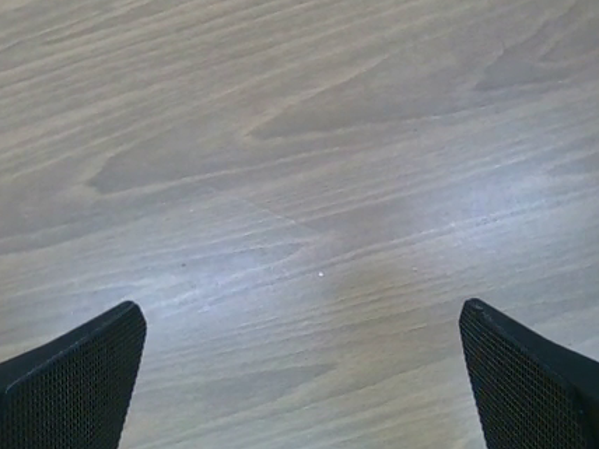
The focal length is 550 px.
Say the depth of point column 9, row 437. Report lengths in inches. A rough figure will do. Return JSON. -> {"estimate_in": 3}
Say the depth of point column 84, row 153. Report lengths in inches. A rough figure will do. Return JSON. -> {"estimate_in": 14}
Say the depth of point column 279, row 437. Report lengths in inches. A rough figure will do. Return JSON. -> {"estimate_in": 13}
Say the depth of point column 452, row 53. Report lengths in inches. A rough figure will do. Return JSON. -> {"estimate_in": 13}
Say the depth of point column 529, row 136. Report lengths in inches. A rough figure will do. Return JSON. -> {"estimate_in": 12}
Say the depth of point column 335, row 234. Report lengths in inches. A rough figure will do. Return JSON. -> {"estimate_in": 13}
